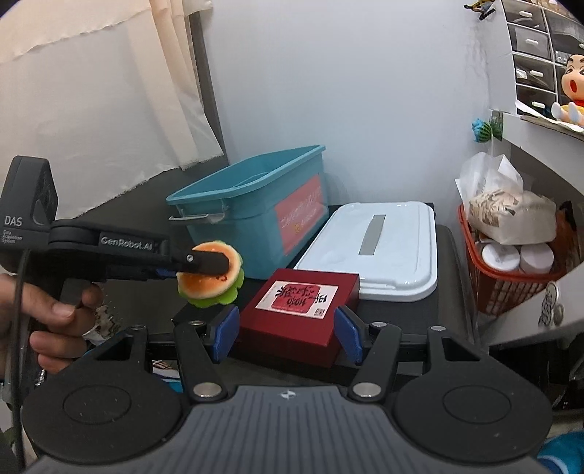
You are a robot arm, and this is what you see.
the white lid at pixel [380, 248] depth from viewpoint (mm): 376
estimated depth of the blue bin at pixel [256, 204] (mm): 345
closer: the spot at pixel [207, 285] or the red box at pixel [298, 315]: spot at pixel [207, 285]
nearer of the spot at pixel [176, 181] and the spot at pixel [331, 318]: spot at pixel [331, 318]
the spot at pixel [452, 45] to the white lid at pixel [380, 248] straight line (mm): 414
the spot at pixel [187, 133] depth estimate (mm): 465
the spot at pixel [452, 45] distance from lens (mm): 323
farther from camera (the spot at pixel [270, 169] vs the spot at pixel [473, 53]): spot at pixel [270, 169]
